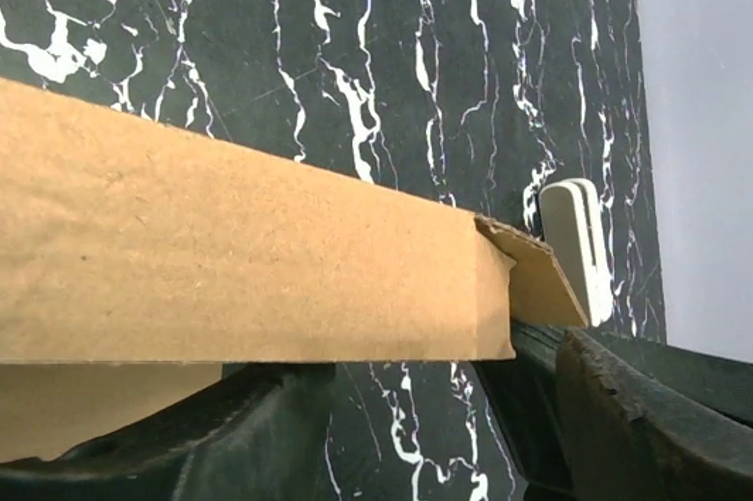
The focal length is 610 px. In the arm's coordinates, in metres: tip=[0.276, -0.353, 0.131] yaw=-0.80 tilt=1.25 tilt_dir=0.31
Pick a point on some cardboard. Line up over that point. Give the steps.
Cardboard: at (89, 237)
Where the gripper would land: (442, 340)
Offset right in the picture ≈ -0.088 m
Offset up in the picture ≈ 0.010 m
Picture right, in the arm's axes = (cos(yaw), sin(yaw)) = (cos(-0.80), sin(-0.80)) = (0.697, -0.717)
Picture up, in the arm's axes = (-sin(yaw), cos(yaw)) = (0.717, 0.697)
Move = offset right · picture right + offset up · picture up = -0.088 · (0.697, -0.717) + 0.010 · (0.717, 0.697) = (-0.054, 0.070) m
Goal = tip + move = (0.276, -0.353) + (-0.054, 0.070) = (0.222, -0.283) m
Length of the move = √((-0.054)² + 0.070²) = 0.088 m
Lined up before moving (within 0.02 m)? 0.088 ≥ 0.02, so no
